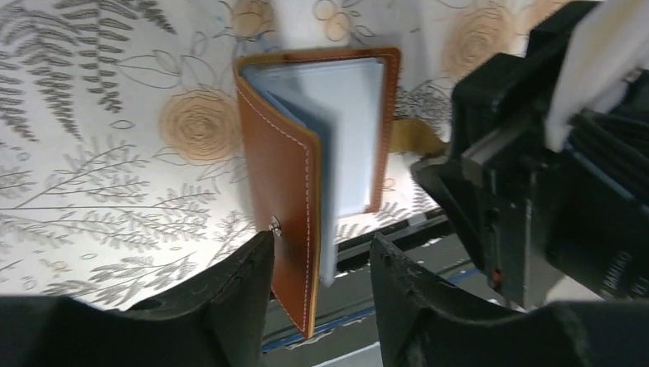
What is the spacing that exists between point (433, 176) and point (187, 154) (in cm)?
12.7

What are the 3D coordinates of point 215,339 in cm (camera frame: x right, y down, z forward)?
(-2.1, 3.0, 6.7)

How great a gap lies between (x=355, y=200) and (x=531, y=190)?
14.3cm

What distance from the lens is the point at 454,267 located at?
1.001 ft

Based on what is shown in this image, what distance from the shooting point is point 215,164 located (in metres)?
0.190

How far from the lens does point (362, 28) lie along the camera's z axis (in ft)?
0.549

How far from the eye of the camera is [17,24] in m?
0.134

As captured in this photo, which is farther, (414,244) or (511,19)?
(414,244)

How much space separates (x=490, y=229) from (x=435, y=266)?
0.180m

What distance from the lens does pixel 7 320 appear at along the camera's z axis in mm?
33

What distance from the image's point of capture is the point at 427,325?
0.198 ft

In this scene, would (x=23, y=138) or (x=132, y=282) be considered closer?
(x=23, y=138)

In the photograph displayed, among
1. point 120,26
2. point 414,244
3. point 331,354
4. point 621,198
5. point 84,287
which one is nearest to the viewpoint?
point 621,198

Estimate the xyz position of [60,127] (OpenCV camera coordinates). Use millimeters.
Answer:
(-119, -25, 159)

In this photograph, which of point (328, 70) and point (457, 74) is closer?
point (328, 70)

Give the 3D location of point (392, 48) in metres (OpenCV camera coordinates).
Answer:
(0.033, -0.066, 0.176)

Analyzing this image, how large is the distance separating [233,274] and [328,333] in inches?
9.70

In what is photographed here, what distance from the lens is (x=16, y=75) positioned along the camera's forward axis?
14.4 cm

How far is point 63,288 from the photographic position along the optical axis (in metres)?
0.213

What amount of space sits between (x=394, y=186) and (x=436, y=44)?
0.089 metres

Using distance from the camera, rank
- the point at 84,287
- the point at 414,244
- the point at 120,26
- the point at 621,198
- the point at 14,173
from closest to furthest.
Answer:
1. the point at 621,198
2. the point at 120,26
3. the point at 14,173
4. the point at 84,287
5. the point at 414,244

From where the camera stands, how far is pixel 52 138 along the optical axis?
0.161 m

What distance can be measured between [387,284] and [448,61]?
5.45 inches
